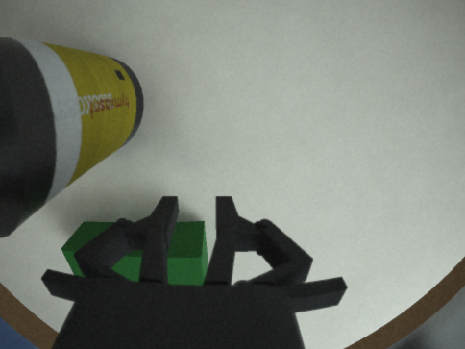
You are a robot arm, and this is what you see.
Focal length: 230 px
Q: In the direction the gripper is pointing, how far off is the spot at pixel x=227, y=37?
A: approximately 43 mm
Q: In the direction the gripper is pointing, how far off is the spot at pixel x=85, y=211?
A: approximately 40 mm
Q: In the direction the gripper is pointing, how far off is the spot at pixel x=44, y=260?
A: approximately 39 mm
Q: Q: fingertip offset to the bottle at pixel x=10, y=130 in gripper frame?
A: left by 39 mm, up by 56 mm, back by 67 mm
